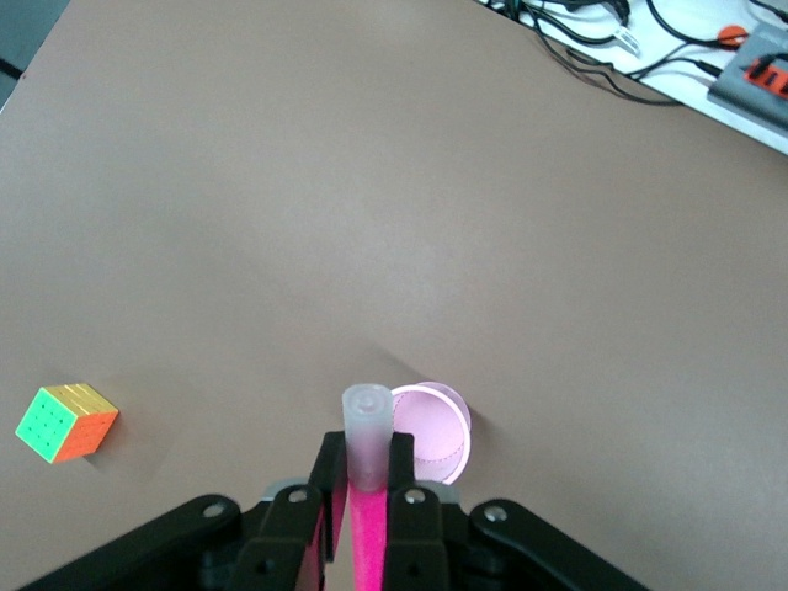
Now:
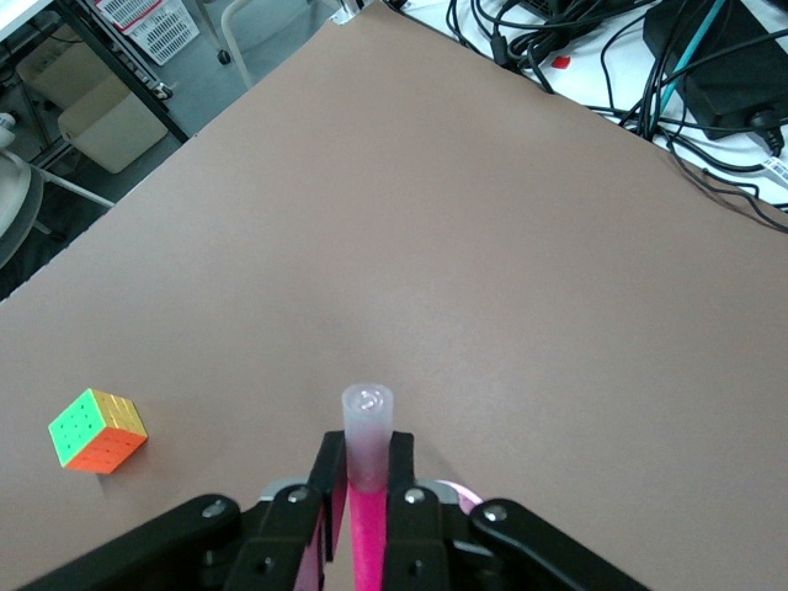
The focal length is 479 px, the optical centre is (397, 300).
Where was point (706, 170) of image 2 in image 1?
[569, 48]
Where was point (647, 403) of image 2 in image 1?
[547, 273]
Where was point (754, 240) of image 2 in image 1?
[613, 112]
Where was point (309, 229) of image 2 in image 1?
[205, 171]
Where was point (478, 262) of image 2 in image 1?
[384, 176]
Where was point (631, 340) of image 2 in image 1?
[527, 223]
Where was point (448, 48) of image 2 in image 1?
out of view
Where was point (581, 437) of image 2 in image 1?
[502, 313]
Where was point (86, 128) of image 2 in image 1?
out of view
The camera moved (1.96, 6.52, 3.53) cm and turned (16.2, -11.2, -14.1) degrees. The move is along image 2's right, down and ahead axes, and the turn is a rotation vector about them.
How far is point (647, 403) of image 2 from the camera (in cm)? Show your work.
Match in image 1: (547, 273)
Lens distortion: small
Without the rotation = (547, 273) rotated by (-16.2, 11.2, 14.1) degrees = (650, 469)
Parallax in y = 469 - 403 = 66 px
Pixels from centre = 469 - 300 = 169 px
Depth = (focal length * move down - pixels from centre * move ahead) / parallax = (479 * 6.52 - 169 * 3.53) / 66 = (3123.08 - 596.57) / 66 = 2526.51 / 66 = 38.3 cm
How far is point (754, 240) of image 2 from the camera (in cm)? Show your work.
Match in image 1: (613, 112)
Lens distortion: small
Without the rotation = (613, 112) rotated by (-16.2, 11.2, 14.1) degrees = (748, 314)
Parallax in y = 314 - 240 = 74 px
Pixels from centre = 314 - 300 = 14 px
Depth = (focal length * move down - pixels from centre * move ahead) / parallax = (479 * 6.52 - 14 * 3.53) / 74 = (3123.08 - 49.42) / 74 = 3073.66 / 74 = 41.5 cm
